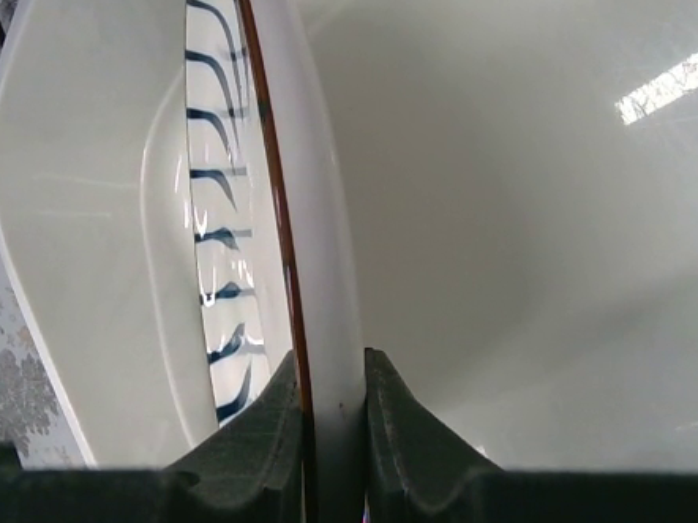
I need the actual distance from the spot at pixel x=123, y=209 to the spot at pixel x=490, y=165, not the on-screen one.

About 6.8 in.

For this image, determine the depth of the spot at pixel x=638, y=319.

About 7.3 in.

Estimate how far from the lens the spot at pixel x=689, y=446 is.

About 7.2 in.

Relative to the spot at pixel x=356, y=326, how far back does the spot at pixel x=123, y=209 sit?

About 7.1 in.

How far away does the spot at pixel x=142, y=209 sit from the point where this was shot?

About 11.5 in.

